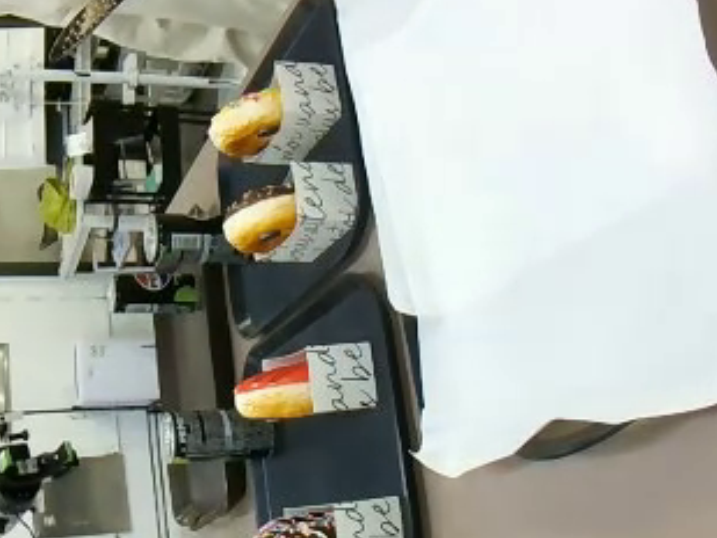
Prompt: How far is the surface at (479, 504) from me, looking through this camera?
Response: Approximately 528 millimeters

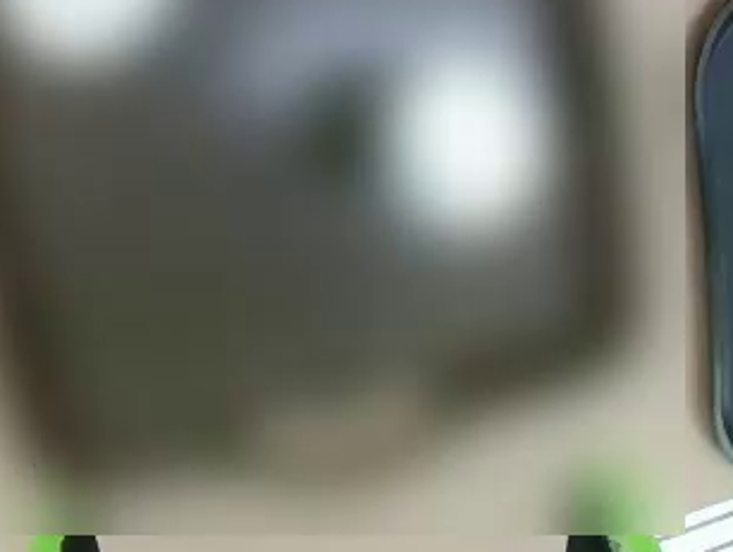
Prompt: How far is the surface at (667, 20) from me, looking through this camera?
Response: Approximately 382 millimeters

